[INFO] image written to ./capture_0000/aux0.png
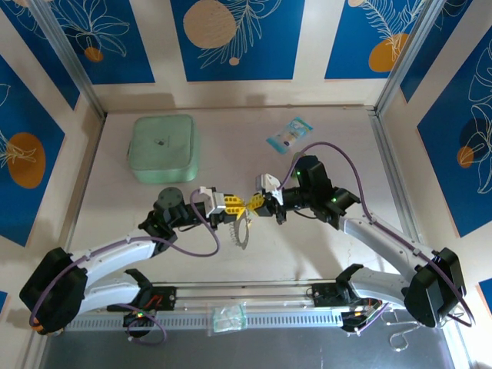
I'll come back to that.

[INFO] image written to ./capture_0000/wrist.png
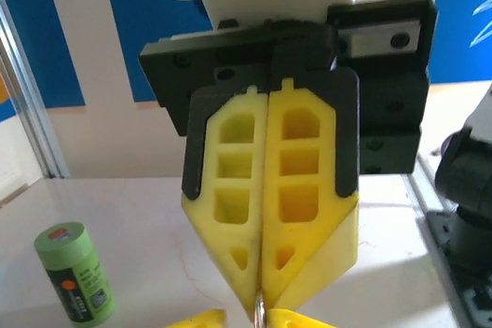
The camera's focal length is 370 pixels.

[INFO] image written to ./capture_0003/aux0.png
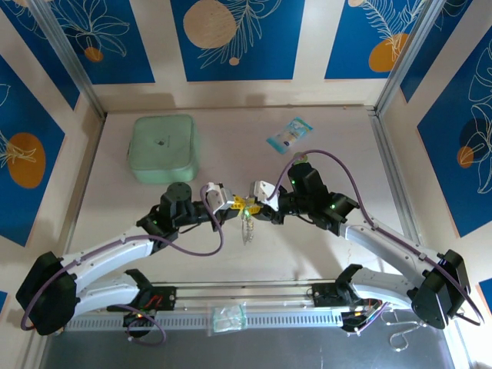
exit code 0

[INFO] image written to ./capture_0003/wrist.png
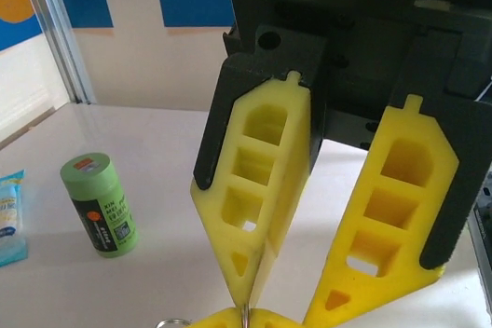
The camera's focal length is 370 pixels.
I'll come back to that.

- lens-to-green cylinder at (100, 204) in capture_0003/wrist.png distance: 35.9 centimeters.
